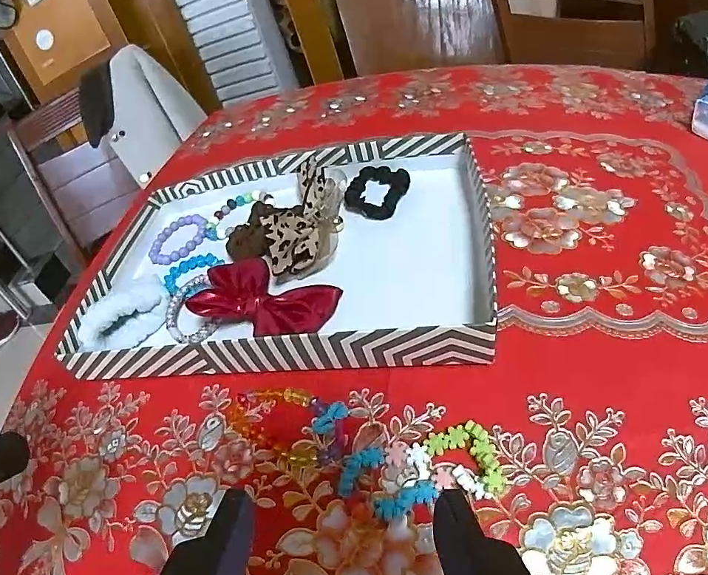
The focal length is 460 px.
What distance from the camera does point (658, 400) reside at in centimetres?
21.5

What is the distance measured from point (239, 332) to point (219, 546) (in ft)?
0.802

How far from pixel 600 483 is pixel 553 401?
54 mm

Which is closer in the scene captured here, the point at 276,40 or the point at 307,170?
the point at 307,170

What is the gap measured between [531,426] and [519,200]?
0.688 feet

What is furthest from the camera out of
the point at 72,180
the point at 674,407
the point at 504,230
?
the point at 72,180

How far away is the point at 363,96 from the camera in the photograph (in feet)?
2.004

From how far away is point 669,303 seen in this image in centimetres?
26.0

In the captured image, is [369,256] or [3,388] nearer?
[369,256]

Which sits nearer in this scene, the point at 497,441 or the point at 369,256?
the point at 497,441

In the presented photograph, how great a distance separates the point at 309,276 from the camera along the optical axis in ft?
1.131

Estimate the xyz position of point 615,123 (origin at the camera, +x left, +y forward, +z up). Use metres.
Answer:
(-0.299, 0.447, 0.208)

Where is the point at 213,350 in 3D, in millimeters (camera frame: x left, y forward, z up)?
(87, 272, -37)

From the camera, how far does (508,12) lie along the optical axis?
2.661ft

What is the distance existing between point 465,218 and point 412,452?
200mm

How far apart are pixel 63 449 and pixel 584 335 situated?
1.249 feet

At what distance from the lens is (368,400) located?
0.849 ft

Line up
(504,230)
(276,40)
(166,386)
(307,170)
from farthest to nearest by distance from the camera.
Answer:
(276,40), (307,170), (504,230), (166,386)

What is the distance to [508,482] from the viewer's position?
20.4cm

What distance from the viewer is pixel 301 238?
331mm

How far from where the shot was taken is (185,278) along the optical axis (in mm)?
387

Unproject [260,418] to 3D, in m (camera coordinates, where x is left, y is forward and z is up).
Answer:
(0.057, 0.265, -0.079)

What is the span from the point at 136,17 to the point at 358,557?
1.301 metres
